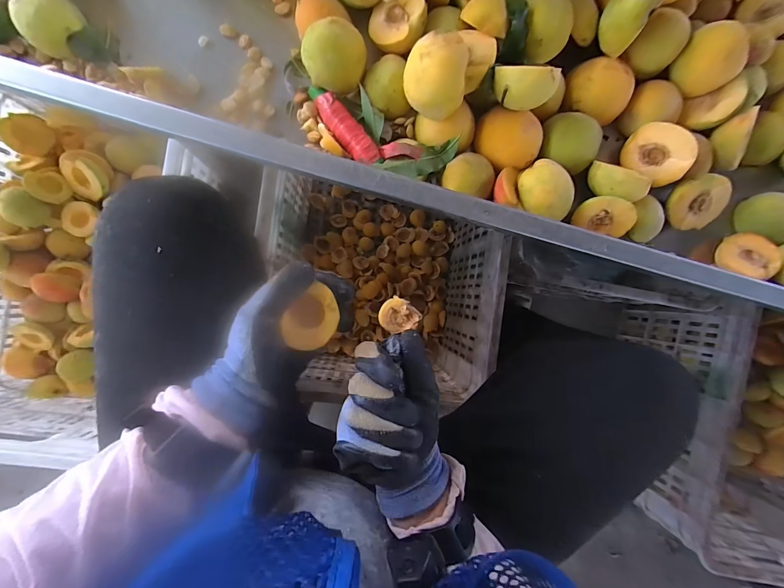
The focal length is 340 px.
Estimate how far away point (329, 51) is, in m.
0.299
